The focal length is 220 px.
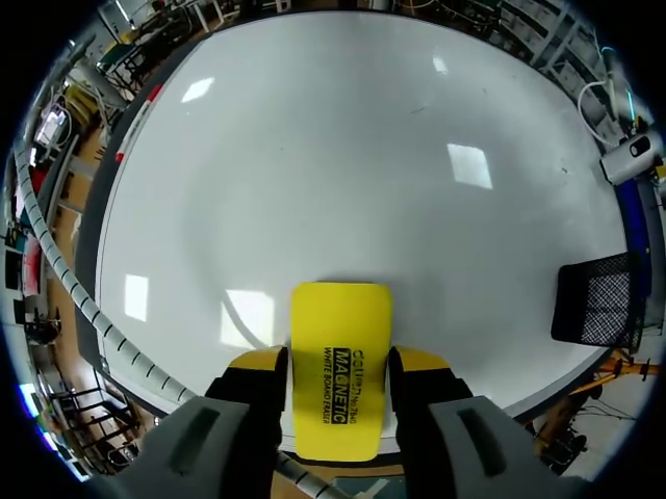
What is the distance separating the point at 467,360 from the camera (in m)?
0.119

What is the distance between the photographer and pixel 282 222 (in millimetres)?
136

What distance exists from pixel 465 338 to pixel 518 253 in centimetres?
8.2

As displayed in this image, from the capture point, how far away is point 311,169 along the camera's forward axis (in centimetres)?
14.2

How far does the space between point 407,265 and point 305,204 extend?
0.075 metres

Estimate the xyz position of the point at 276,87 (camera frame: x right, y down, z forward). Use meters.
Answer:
(-0.060, -0.160, 0.160)

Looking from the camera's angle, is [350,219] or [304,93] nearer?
[350,219]

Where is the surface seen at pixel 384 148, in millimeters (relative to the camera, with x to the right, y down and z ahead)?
(34, -78, 145)

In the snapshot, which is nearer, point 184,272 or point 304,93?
point 184,272

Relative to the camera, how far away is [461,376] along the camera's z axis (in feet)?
0.384

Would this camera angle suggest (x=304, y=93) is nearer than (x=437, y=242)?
No

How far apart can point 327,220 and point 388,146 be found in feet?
0.245

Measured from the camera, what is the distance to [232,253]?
13.3 centimetres

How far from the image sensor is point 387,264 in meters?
0.131

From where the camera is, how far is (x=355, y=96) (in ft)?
0.511

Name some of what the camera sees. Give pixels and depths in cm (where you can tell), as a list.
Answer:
- mesh cup [597,300]
- eraser [340,364]: 8.9 cm
- whiteboard [312,156]: 14.4 cm

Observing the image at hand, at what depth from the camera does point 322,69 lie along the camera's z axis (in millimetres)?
164

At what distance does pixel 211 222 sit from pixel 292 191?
0.207 feet
